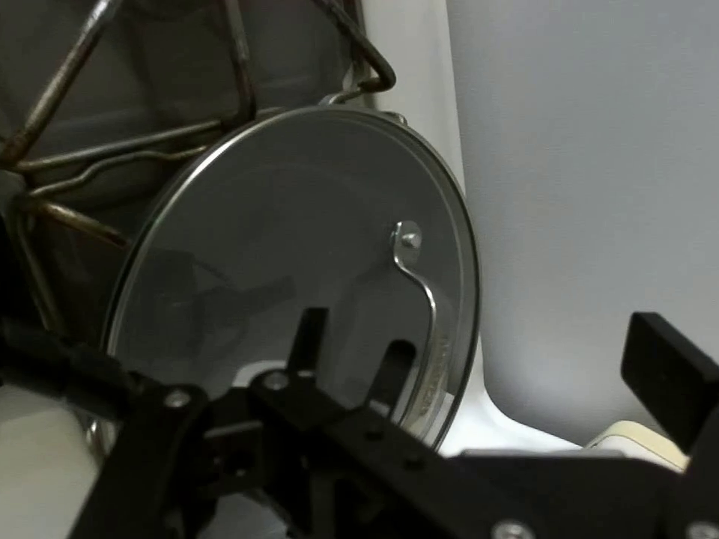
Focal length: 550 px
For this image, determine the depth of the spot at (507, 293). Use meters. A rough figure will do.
0.49

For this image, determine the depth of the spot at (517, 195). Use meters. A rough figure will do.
0.44

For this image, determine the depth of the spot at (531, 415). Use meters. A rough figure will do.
0.53

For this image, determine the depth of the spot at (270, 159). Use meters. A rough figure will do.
0.21

